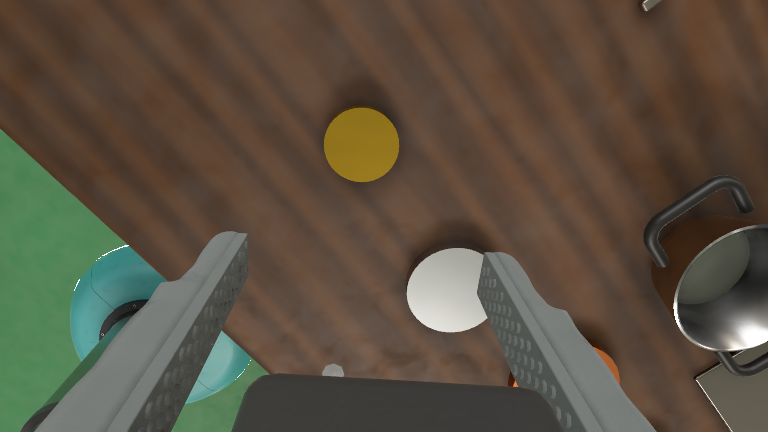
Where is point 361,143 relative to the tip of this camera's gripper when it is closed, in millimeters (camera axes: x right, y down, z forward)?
(-11, -71, 188)

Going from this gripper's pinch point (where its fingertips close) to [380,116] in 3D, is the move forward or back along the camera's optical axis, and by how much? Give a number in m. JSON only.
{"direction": "forward", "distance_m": 0.182}

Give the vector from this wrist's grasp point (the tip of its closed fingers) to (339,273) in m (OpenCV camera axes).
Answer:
(-0.032, 0.032, 0.239)

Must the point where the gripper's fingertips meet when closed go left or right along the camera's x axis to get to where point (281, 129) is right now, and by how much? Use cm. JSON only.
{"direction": "left", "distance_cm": 7.2}

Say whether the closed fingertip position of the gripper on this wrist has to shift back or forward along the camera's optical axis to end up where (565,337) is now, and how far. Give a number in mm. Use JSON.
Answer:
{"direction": "back", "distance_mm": 49}

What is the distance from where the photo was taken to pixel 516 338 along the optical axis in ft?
0.424

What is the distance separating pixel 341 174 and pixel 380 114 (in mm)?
54

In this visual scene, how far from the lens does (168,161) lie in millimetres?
369

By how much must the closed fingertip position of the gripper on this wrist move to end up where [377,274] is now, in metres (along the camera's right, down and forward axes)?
(0.001, 0.033, 0.241)

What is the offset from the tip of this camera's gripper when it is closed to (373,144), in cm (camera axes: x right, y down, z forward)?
(-0.2, -7.0, 18.8)

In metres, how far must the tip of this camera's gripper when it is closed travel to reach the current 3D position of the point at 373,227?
0.226

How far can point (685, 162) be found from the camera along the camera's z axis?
385 mm

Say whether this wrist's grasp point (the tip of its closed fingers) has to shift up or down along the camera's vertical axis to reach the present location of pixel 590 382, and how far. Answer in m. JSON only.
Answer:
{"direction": "down", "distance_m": 0.019}

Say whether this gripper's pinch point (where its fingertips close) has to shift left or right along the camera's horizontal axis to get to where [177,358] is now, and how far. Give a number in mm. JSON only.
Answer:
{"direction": "left", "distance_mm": 37}

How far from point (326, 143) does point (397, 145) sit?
53 millimetres

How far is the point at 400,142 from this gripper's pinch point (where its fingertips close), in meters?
0.217

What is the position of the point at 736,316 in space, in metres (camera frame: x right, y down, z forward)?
(0.298, 0.085, 0.405)

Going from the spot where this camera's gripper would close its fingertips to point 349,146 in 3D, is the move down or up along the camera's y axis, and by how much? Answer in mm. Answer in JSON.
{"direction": "up", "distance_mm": 69}

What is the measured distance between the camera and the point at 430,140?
0.371m

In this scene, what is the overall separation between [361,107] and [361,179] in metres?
0.054
